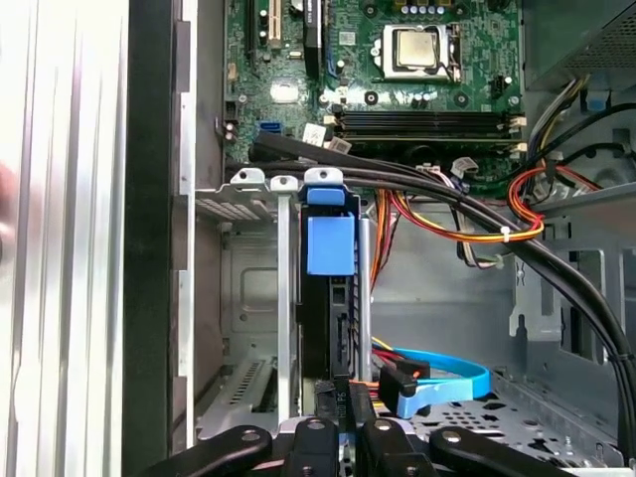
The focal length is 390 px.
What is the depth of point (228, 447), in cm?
9.7
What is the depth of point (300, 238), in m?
0.181
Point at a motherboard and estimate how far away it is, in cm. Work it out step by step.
Position in the image: (409, 79)
Opposite edges: (226, 88), (521, 88)
Size in pixels = 521 − 226 = 295 px
Real size ≈ 24.4 cm
Distance = focal length × real size / size in pixels = 390 × 24.4 / 295 = 32.3 cm
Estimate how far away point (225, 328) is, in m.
0.324
